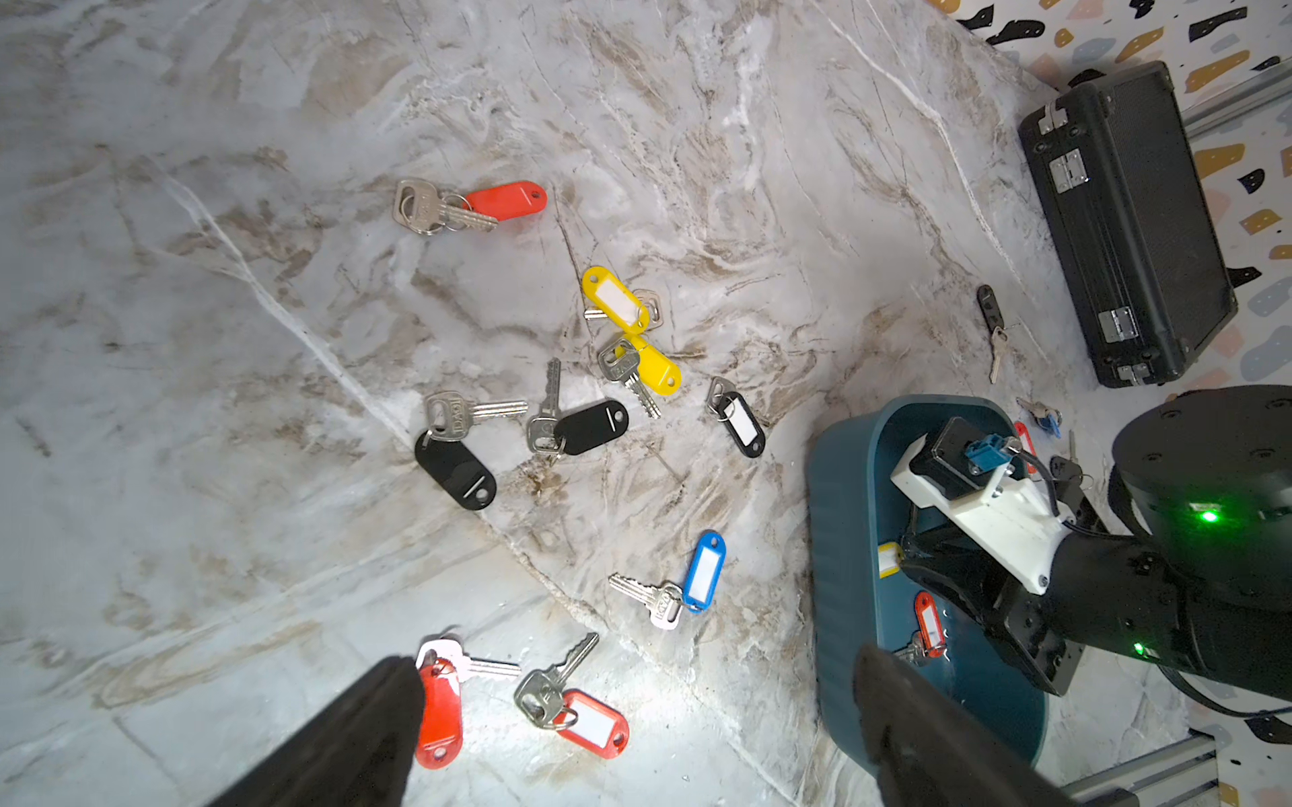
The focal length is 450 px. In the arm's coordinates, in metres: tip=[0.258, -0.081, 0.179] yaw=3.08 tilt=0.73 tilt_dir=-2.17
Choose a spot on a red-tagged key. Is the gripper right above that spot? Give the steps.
Red-tagged key: at (513, 200)
Spot straight below the gripper: (510, 560)
Gap right in the image ≈ -0.008 m
Gap up in the image ≈ 0.190 m
Image right, in the arm's axes = (cos(yaw), sin(yaw)) = (cos(3.08), sin(3.08)) = (-0.998, 0.062)
Image up, in the arm's axes = (-sin(yaw), cos(yaw)) = (-0.062, -0.998)
Move = gap right × image right + gap up × image up = -0.008 × (-0.998, 0.062) + 0.190 × (-0.062, -0.998) = (-0.004, -0.190) m
Goal = tip + move = (0.258, -0.081) + (-0.004, -0.190) = (0.254, -0.271) m
Length of the move = √((-0.004)² + (-0.190)²) = 0.190 m
Lined up (within 0.02 m)? 0.190 ≥ 0.02, so no
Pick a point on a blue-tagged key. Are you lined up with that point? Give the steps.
Blue-tagged key: at (710, 553)
Spot straight below the gripper: (510, 560)
Gap right in the image ≈ 0.124 m
Gap up in the image ≈ -0.002 m
Image right, in the arm's axes = (cos(yaw), sin(yaw)) = (cos(3.08), sin(3.08)) = (-0.998, 0.062)
Image up, in the arm's axes = (-sin(yaw), cos(yaw)) = (-0.062, -0.998)
Move = gap right × image right + gap up × image up = 0.124 × (-0.998, 0.062) + (-0.002) × (-0.062, -0.998) = (-0.124, 0.010) m
Goal = tip + move = (0.258, -0.081) + (-0.124, 0.010) = (0.134, -0.071) m
Length of the move = √((-0.124)² + 0.010²) = 0.124 m
Lined up (within 0.02 m)? 0.124 ≥ 0.02, so no
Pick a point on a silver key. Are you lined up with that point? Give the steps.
Silver key: at (451, 413)
Spot straight below the gripper: (510, 560)
Gap right in the image ≈ -0.035 m
Gap up in the image ≈ 0.074 m
Image right, in the arm's axes = (cos(yaw), sin(yaw)) = (cos(3.08), sin(3.08)) = (-0.998, 0.062)
Image up, in the arm's axes = (-sin(yaw), cos(yaw)) = (-0.062, -0.998)
Move = gap right × image right + gap up × image up = -0.035 × (-0.998, 0.062) + 0.074 × (-0.062, -0.998) = (0.030, -0.076) m
Goal = tip + move = (0.258, -0.081) + (0.030, -0.076) = (0.288, -0.157) m
Length of the move = √(0.030² + (-0.076)²) = 0.082 m
Lined up (within 0.02 m)? 0.082 ≥ 0.02, so no
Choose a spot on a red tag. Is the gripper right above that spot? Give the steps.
Red tag: at (441, 718)
Spot straight below the gripper: (510, 560)
Gap right in the image ≈ -0.031 m
Gap up in the image ≈ -0.068 m
Image right, in the arm's axes = (cos(yaw), sin(yaw)) = (cos(3.08), sin(3.08)) = (-0.998, 0.062)
Image up, in the arm's axes = (-sin(yaw), cos(yaw)) = (-0.062, -0.998)
Move = gap right × image right + gap up × image up = -0.031 × (-0.998, 0.062) + (-0.068) × (-0.062, -0.998) = (0.035, 0.066) m
Goal = tip + move = (0.258, -0.081) + (0.035, 0.066) = (0.293, -0.015) m
Length of the move = √(0.035² + 0.066²) = 0.075 m
Lined up (within 0.02 m)? 0.075 ≥ 0.02, so no
